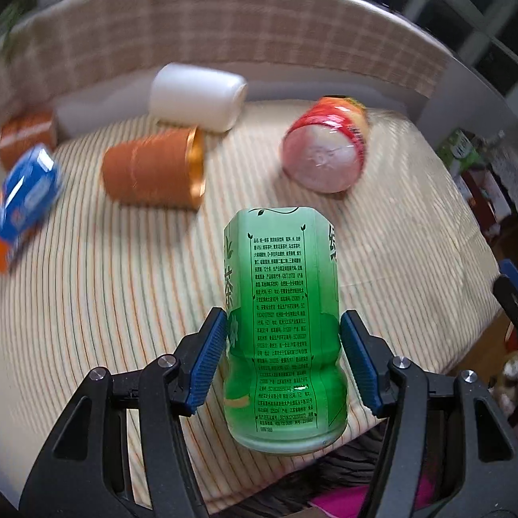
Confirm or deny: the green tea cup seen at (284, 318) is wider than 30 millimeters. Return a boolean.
True
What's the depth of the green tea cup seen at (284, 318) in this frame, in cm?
I'd say 11.0 centimeters.
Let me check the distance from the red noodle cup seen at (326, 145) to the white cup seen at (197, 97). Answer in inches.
Straight line: 5.5 inches.
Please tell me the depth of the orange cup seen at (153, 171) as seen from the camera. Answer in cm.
Depth: 15.9 centimeters.
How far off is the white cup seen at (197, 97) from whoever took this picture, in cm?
Somewhere near 20.3 centimeters.
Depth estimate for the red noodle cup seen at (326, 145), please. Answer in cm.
19.9 centimeters, roughly.
